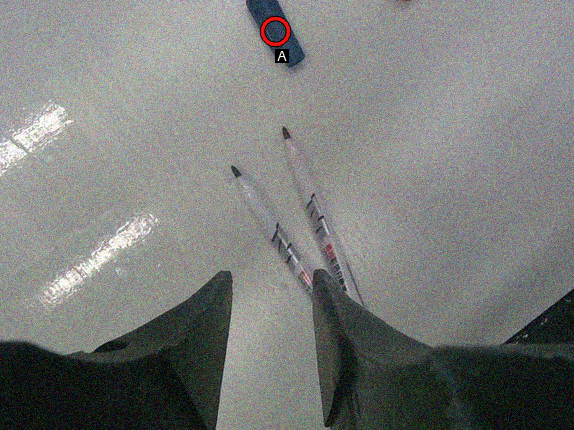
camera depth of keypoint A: 173 millimetres.
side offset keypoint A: Right 1 millimetre.
